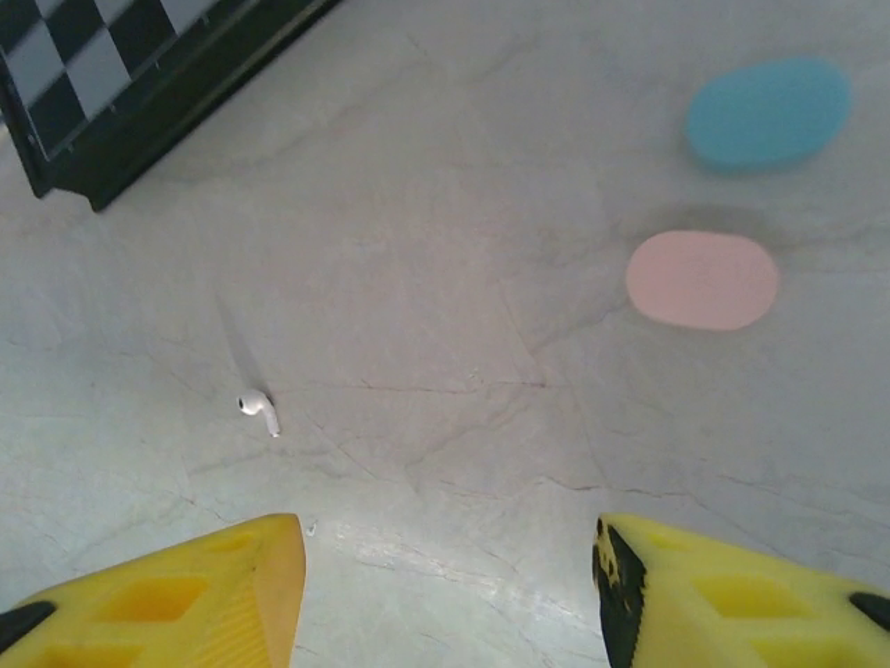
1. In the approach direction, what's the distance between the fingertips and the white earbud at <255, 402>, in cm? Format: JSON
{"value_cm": 20.3}
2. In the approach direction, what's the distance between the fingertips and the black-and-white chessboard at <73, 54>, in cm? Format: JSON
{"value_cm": 30.6}
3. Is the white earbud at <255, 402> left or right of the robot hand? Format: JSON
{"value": "left"}
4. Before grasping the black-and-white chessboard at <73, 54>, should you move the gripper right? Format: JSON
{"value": false}
